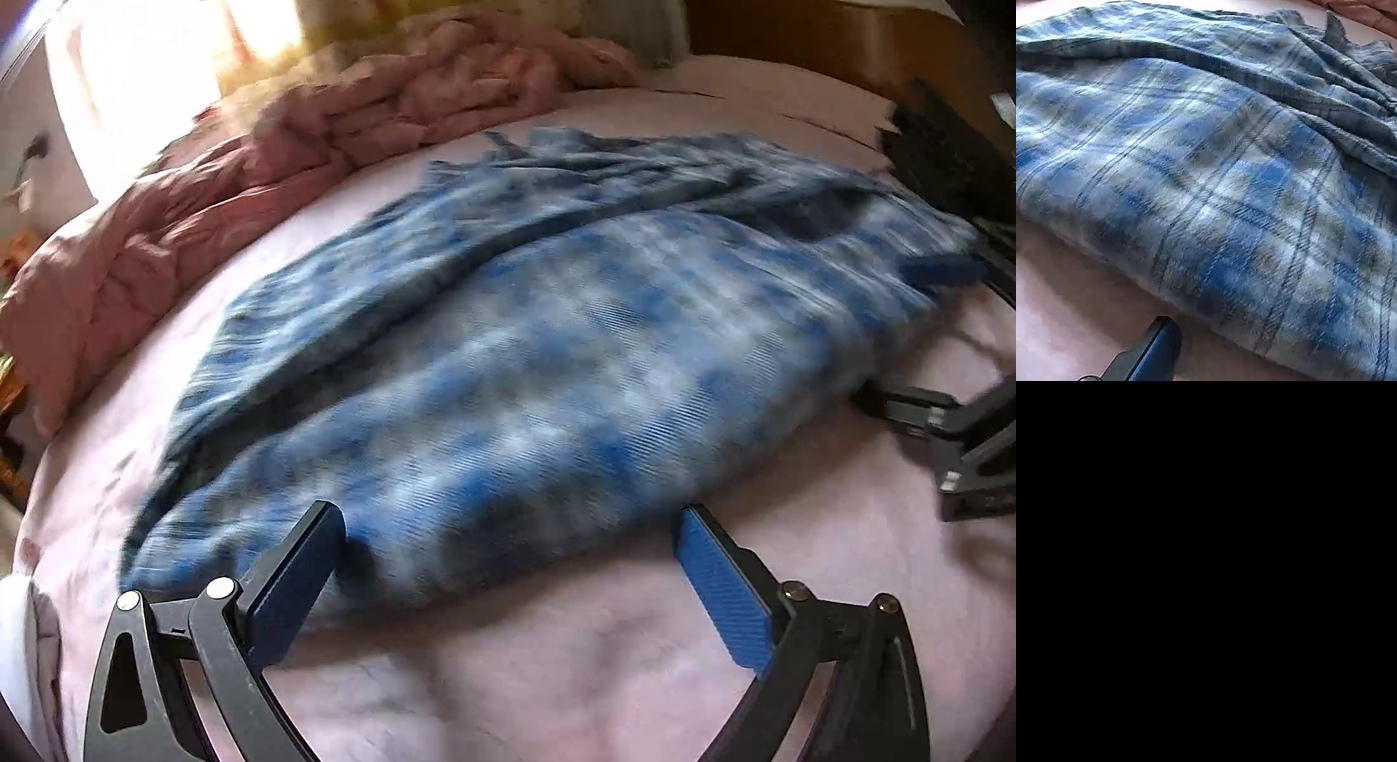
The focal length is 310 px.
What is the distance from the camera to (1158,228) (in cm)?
10.9

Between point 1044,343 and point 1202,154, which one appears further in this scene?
point 1202,154

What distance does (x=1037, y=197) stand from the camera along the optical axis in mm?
129

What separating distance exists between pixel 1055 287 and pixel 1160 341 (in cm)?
5.6

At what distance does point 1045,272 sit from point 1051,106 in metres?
0.118

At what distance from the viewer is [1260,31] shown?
0.306 m

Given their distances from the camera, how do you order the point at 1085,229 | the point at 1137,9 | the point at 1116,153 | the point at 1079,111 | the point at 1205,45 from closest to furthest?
the point at 1085,229 → the point at 1116,153 → the point at 1079,111 → the point at 1205,45 → the point at 1137,9

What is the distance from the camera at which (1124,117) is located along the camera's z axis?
16.4cm

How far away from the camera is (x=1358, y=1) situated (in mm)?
517

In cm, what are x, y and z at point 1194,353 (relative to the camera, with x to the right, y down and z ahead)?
(-0.7, 5.8, 10.3)

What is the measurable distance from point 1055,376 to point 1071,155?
0.098 m

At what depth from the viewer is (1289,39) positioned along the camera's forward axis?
0.297m

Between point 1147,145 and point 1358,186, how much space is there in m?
0.115

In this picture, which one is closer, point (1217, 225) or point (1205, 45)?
point (1217, 225)

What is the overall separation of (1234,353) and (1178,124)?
0.103 m

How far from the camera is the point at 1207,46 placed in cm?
27.5

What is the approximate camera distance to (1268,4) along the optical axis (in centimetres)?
49.6

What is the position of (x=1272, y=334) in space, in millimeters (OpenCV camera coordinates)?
(19, 46, 91)

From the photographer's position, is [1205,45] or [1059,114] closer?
[1059,114]

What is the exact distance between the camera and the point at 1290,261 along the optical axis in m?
0.103

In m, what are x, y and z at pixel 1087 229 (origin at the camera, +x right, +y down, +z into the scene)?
(-0.047, 0.014, 0.116)

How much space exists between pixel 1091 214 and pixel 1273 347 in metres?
0.081

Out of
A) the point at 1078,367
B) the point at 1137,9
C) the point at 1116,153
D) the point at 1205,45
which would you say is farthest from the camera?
the point at 1137,9
